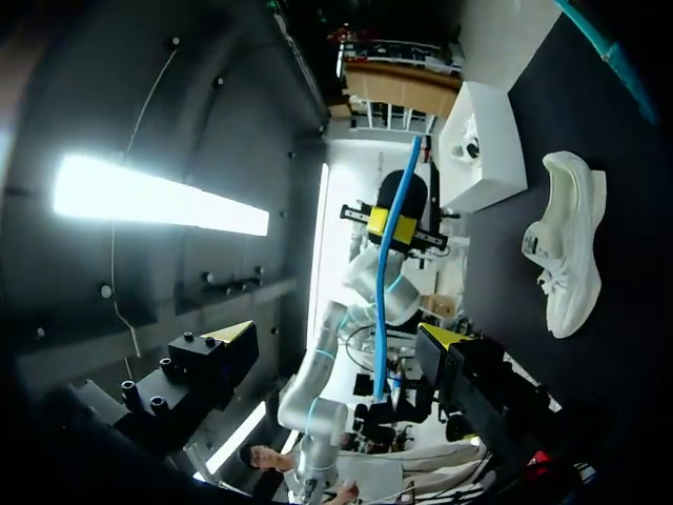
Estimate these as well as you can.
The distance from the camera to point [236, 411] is 11 feet.
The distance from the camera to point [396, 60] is 8 feet.
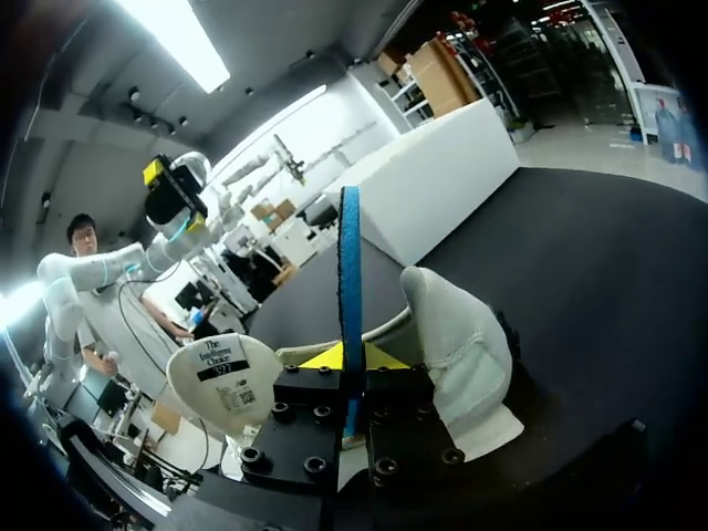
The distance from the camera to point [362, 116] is 14 feet.
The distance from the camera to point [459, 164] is 1 foot.
